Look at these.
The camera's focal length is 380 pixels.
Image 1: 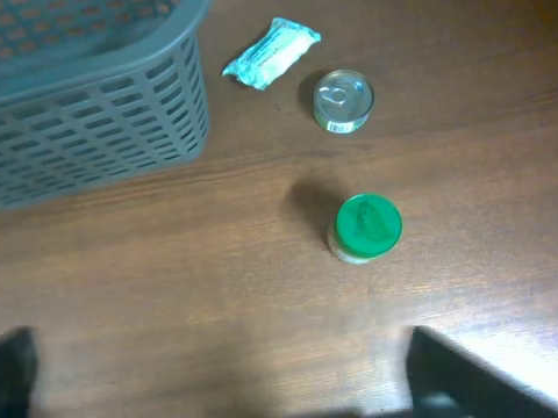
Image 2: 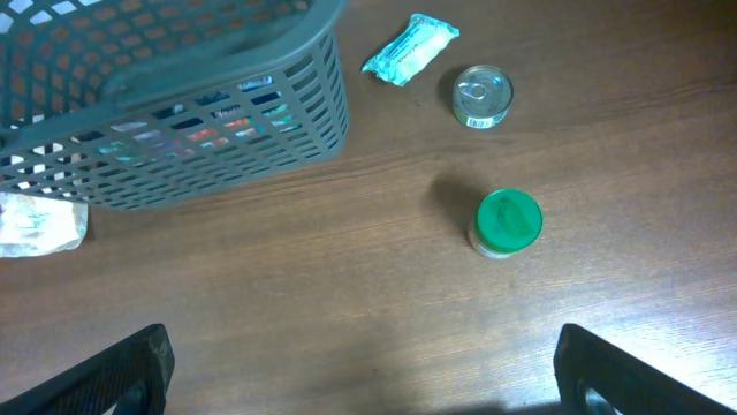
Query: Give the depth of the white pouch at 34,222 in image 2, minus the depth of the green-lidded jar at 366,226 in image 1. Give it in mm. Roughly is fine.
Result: 162 millimetres.
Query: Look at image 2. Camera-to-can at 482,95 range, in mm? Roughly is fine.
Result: Around 478 millimetres.
